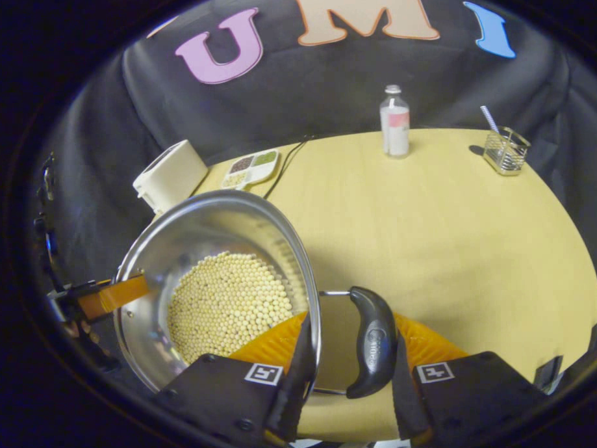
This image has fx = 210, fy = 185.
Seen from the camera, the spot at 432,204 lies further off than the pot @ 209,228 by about 74 millimeters.
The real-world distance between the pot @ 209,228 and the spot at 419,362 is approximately 249 millimeters.
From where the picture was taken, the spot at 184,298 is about 235 millimeters away.
